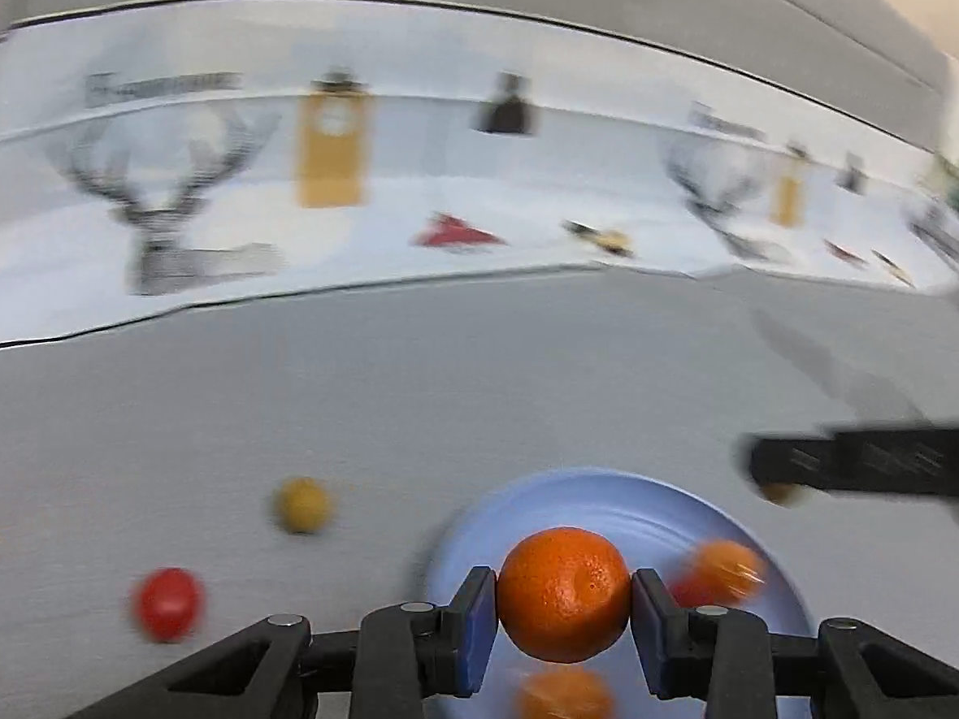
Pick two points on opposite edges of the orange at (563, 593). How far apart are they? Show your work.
Actual span ≈ 3.4 cm
Endpoints: (563, 527), (563, 662)
Span in pixels = 662 − 527 = 135 px
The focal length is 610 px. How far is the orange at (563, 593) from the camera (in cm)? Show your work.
Distance from the camera = focal length × actual span / span in pixels = 610 × 3.4 / 135 = 15.4 cm
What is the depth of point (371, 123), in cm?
47.3
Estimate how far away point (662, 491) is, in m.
0.345
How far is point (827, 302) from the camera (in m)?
0.683
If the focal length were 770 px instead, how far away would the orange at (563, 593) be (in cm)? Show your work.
Distance from the camera = focal length × actual span / span in pixels = 770 × 3.4 / 135 = 19.4 cm
